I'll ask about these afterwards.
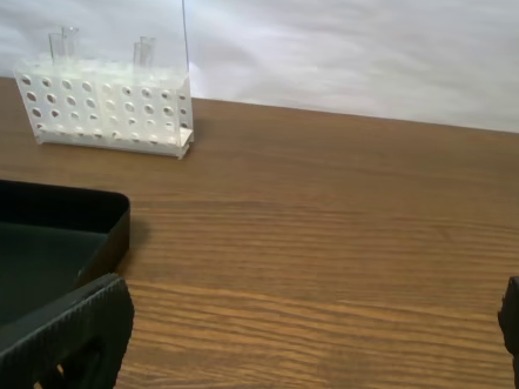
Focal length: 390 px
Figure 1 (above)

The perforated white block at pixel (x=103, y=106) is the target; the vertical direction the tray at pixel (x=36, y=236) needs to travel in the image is up.
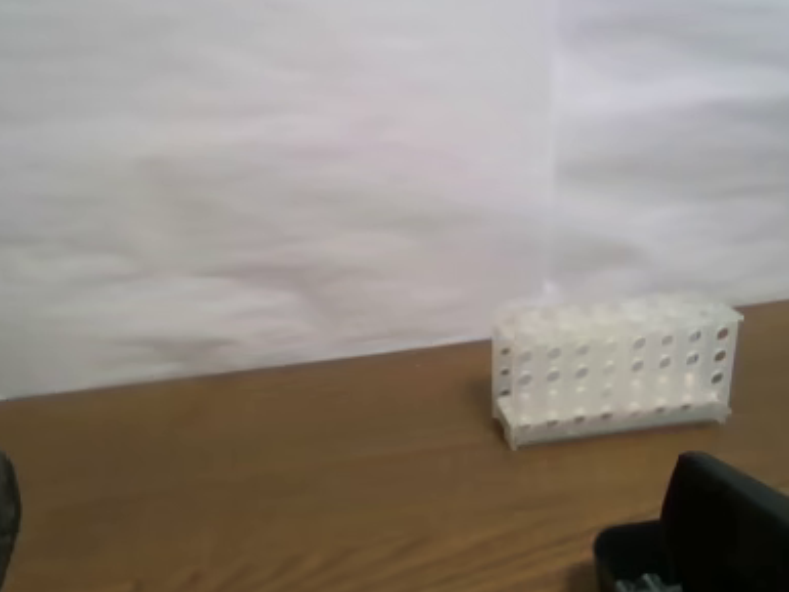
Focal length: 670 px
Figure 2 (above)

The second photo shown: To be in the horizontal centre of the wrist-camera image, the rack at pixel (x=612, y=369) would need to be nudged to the left.
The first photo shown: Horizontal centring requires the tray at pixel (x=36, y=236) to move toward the right.
